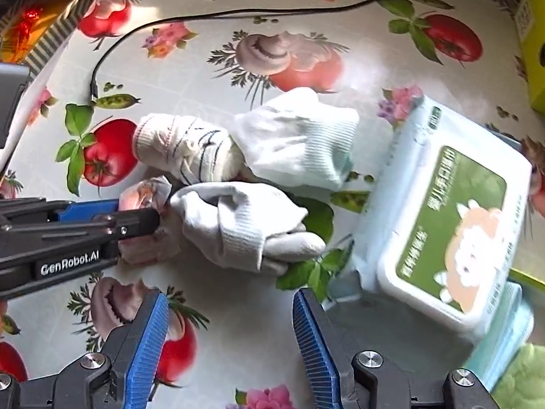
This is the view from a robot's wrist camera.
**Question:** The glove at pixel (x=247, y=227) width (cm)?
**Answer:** I'd say 5.0 centimeters.

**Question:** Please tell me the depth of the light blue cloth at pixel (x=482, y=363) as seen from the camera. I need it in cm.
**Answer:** Roughly 13.6 centimeters from the viewpoint.

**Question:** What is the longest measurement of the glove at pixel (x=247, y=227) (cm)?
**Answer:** My estimate is 8.0 centimeters.

